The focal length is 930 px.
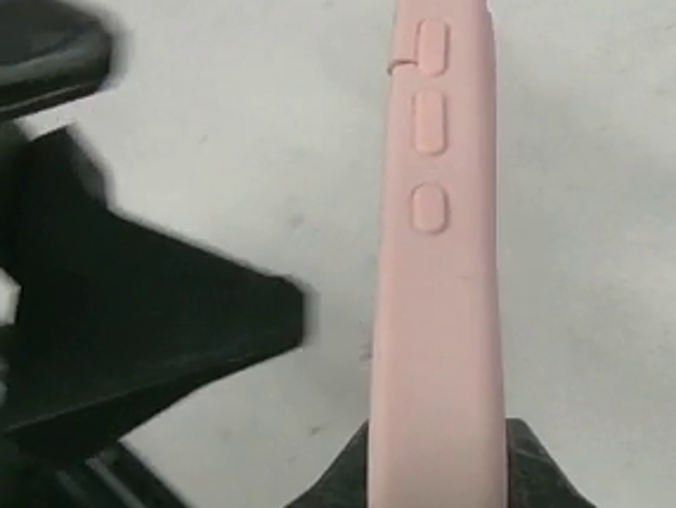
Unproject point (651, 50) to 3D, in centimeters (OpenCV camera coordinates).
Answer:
(13.2, -8.6, 38.5)

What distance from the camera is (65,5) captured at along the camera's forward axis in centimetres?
15.1

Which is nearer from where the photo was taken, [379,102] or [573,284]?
[573,284]

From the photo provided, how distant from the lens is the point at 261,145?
0.491 meters

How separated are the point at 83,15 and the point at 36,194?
12.4cm

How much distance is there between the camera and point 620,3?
40.1 cm

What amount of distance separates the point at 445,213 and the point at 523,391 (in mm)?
282

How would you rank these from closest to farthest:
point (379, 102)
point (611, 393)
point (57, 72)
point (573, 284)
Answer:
point (57, 72) → point (611, 393) → point (573, 284) → point (379, 102)

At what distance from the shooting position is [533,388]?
0.363 metres

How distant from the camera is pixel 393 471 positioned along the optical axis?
80mm

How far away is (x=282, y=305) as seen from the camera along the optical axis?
207 millimetres

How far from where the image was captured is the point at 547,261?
37.8cm

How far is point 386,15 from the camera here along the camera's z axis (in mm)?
473

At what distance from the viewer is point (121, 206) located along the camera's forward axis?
534mm

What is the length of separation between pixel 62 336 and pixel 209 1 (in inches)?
14.25

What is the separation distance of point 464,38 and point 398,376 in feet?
0.164

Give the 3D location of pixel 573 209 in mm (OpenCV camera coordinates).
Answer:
(98, -19, 379)

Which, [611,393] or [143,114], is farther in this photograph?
[143,114]

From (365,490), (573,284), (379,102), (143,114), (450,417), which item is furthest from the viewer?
(143,114)

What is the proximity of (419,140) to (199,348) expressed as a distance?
117 millimetres

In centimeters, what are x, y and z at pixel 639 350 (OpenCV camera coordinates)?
(11.5, 3.7, 34.3)

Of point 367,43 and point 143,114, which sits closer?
point 367,43

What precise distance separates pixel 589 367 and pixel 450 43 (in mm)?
261
